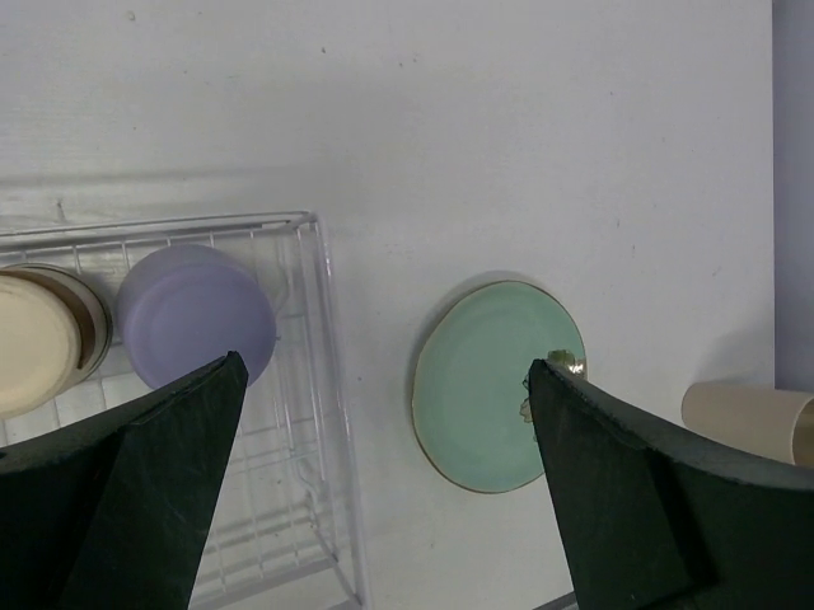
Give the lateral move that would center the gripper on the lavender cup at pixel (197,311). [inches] 3.2 in left
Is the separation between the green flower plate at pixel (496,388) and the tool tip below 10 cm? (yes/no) no
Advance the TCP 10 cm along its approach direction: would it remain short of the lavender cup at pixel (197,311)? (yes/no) no
